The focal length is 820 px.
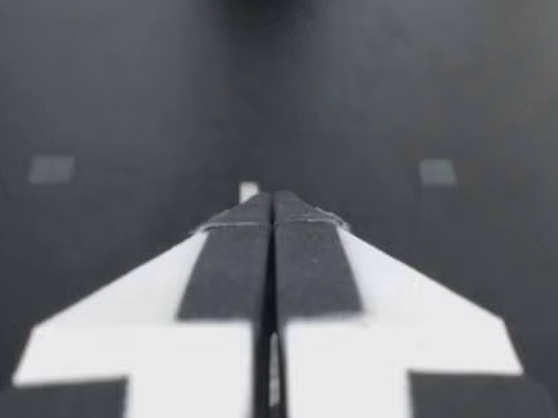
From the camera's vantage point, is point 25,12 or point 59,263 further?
point 25,12

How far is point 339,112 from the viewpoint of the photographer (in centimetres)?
48.9

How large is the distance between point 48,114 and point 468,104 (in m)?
0.252

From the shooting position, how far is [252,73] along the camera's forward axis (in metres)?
0.511

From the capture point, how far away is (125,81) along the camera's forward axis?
0.506 m

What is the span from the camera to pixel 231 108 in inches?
19.23

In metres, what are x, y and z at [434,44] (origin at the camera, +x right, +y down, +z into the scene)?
(0.102, -0.108, 0.532)

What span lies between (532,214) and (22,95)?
306 millimetres

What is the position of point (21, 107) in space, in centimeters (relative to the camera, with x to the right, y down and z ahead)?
(-15.4, -6.1, 48.9)

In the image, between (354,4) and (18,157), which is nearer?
(18,157)

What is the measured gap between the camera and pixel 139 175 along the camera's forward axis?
1.489 feet

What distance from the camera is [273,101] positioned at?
493 millimetres

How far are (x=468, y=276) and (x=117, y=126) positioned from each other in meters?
0.218

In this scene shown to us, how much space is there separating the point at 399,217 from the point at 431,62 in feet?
0.440

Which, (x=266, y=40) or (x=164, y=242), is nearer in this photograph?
(x=164, y=242)

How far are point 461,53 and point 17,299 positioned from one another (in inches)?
12.25

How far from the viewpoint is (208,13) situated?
551 mm

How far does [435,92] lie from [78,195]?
22.1 centimetres

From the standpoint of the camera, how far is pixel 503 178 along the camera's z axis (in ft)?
1.489

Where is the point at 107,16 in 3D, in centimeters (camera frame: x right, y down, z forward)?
(-11.6, -13.1, 55.0)

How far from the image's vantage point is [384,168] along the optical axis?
459mm
